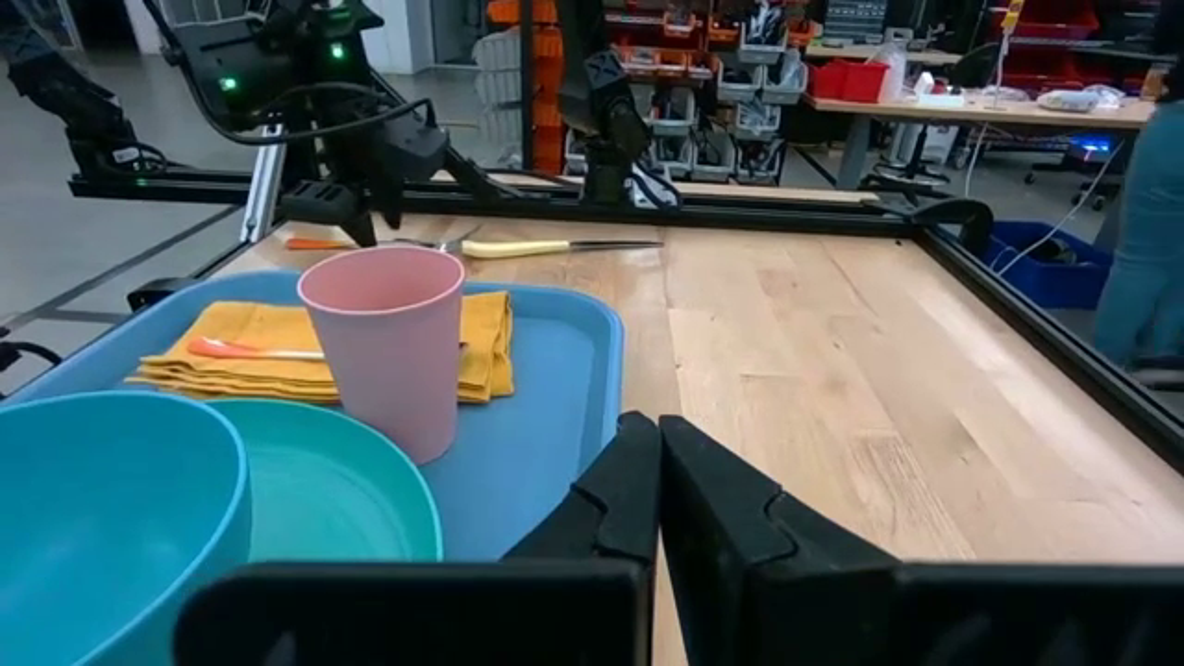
Which side edge of the image, left or right, would the cup reach if pushed sideways along the longest route out?
=> right
Would it be wrong to say the cup is in the right half of the picture?
=> yes
